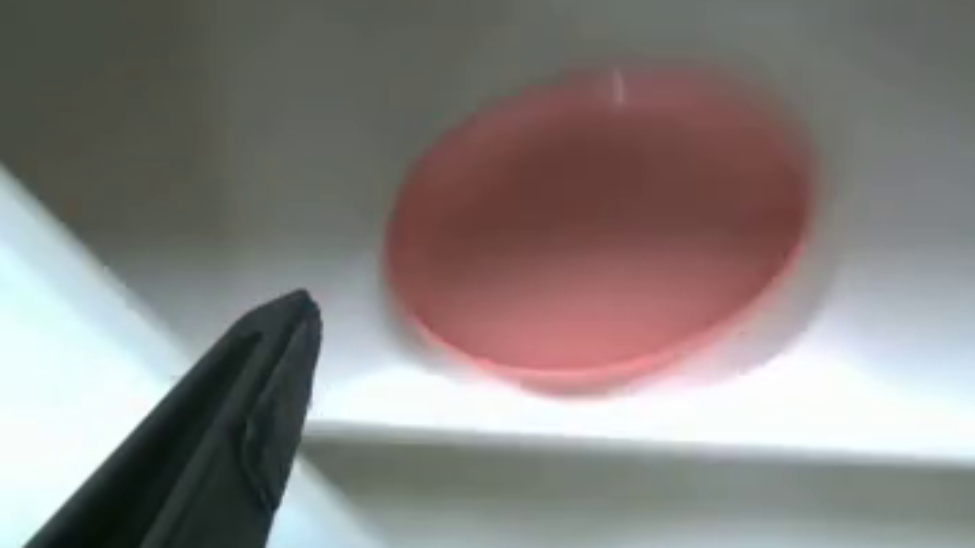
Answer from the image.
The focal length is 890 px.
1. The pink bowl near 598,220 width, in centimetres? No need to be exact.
Around 16 cm
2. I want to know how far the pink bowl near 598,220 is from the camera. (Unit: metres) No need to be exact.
Around 0.35 m
